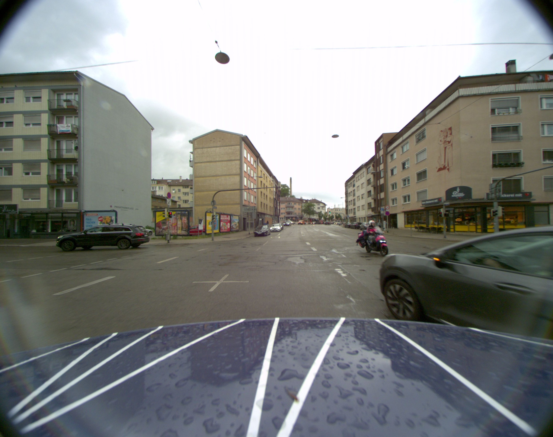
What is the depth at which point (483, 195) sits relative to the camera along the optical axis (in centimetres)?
2057

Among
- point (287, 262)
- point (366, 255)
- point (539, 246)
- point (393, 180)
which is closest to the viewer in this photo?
point (366, 255)

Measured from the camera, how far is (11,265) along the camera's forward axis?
876 centimetres

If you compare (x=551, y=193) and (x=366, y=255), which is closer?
(x=366, y=255)

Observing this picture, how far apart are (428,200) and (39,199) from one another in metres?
47.0

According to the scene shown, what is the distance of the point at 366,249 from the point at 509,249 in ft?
53.1

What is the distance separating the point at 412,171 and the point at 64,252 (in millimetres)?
39344

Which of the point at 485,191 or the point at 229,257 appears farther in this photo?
the point at 485,191

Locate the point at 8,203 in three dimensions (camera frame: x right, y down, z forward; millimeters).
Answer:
(-29959, -1967, 21629)

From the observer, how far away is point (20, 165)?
21.7 m

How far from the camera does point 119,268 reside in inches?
318

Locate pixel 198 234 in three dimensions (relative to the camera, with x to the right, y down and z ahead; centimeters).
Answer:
(-888, 152, 2193)

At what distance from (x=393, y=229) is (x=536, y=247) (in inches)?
828

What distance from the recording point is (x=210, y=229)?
24.2 m

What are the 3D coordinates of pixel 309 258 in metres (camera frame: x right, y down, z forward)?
(2.02, 2.36, 12.27)

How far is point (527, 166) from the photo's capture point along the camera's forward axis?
795 inches

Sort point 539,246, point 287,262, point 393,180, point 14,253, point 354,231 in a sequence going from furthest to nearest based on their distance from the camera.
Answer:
point 354,231 → point 393,180 → point 539,246 → point 14,253 → point 287,262

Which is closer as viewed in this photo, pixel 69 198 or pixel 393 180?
pixel 69 198

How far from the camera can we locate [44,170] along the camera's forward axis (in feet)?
70.8

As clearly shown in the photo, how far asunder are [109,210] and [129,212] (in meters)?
3.33

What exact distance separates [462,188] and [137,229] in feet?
101

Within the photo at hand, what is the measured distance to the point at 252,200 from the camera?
42323 mm

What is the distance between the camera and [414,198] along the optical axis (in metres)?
29.1
